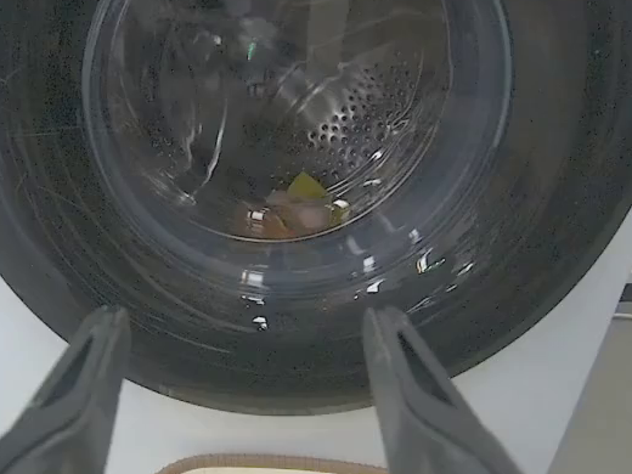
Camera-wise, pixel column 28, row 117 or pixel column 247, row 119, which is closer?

Pixel column 28, row 117

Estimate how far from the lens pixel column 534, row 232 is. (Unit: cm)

45.8 centimetres

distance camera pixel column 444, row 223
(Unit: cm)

48.6 centimetres

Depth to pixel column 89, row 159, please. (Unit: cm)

43.7 centimetres

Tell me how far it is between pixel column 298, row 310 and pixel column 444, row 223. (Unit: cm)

13.5 centimetres

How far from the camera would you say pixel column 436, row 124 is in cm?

48.4 centimetres

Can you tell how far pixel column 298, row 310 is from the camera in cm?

48.7 centimetres

